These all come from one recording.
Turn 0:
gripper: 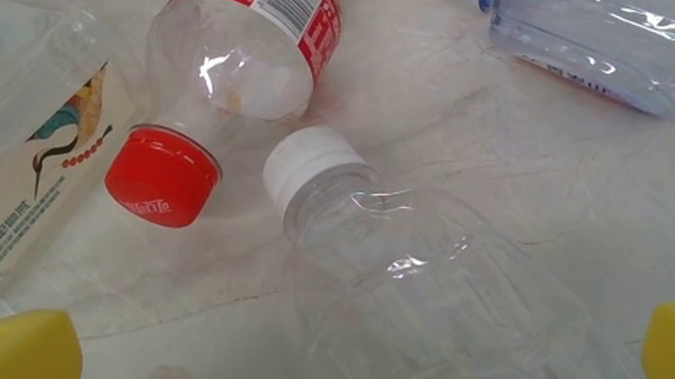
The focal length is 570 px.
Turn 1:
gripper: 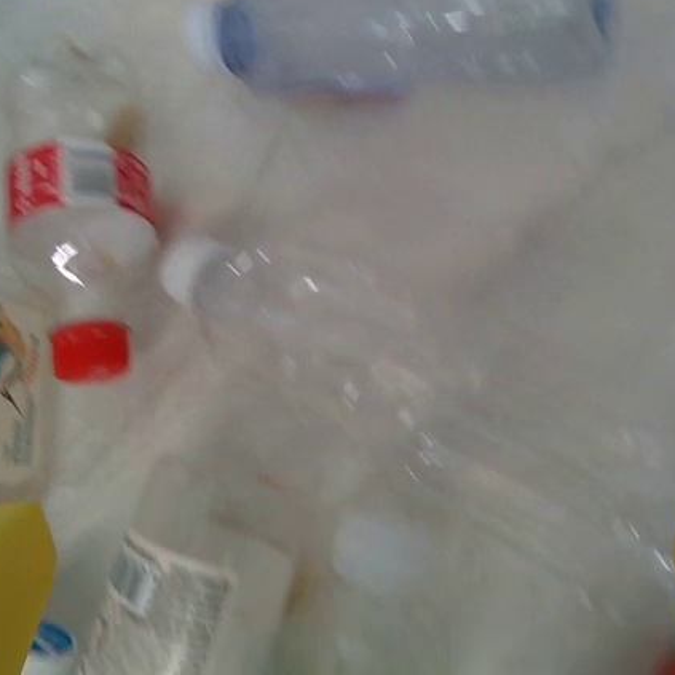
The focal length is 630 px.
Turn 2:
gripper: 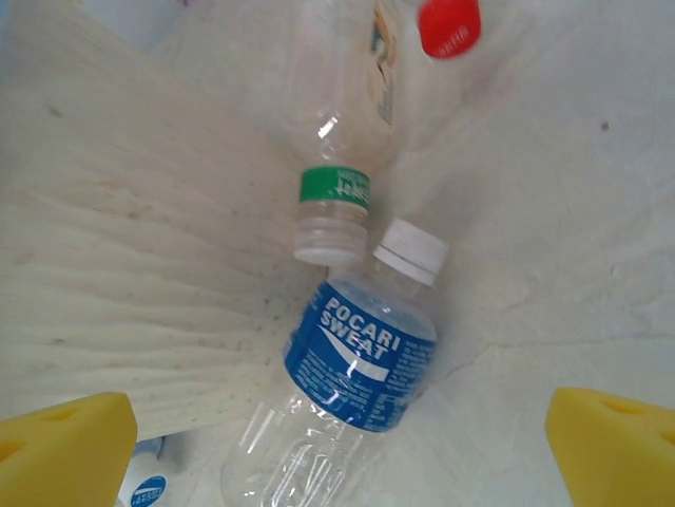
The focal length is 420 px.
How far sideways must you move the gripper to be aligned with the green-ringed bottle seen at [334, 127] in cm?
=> left: 0.1
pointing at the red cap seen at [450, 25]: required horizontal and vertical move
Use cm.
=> right: 5.5, up: 8.4
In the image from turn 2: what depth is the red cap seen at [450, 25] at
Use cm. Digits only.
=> 20.2
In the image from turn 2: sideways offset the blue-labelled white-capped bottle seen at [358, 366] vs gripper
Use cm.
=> right: 0.9
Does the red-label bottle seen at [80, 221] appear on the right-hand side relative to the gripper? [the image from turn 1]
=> no
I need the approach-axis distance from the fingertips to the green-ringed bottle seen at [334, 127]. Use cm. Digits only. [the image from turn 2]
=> 17.1
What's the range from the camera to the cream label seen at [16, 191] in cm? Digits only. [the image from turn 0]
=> 17.6
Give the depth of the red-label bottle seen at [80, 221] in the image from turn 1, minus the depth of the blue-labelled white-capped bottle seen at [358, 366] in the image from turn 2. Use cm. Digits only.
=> 8.3
